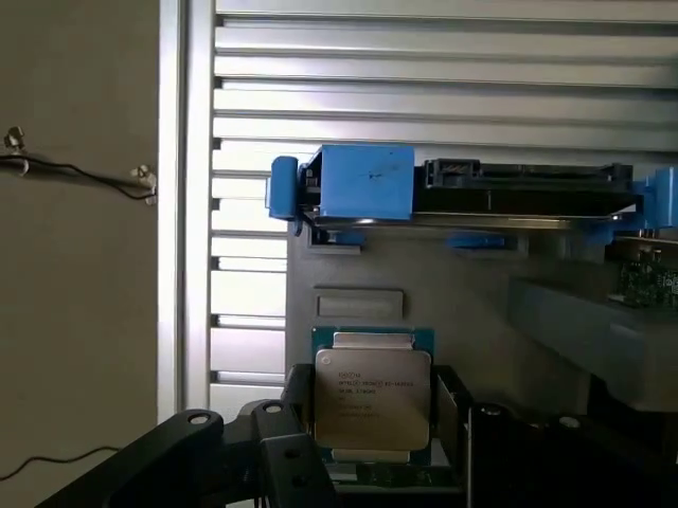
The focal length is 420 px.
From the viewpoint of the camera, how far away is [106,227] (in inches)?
36.16

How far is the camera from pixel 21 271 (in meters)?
0.94

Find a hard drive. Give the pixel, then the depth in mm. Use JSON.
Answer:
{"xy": [518, 192], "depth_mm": 117}

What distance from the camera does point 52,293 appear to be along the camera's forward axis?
945mm

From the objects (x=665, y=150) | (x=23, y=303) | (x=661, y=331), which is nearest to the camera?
(x=661, y=331)

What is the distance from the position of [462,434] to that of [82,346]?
105.7cm

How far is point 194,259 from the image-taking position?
27.6cm

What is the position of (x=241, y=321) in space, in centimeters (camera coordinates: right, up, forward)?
(-6.5, -4.2, 27.9)

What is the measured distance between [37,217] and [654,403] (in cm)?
113.2

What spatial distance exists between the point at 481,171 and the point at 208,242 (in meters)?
0.20

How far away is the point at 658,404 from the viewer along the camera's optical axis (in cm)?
13.0

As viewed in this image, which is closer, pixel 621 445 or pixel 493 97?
pixel 621 445

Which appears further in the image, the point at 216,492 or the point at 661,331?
the point at 661,331

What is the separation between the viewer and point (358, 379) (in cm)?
13.7

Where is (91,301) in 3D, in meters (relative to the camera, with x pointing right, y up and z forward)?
(-0.559, -0.096, 0.937)

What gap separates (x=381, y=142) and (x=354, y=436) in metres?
0.19

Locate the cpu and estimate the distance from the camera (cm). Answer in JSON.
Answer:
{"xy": [372, 398], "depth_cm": 13.7}

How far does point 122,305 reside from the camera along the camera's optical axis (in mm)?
932

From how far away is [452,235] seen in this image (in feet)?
0.86
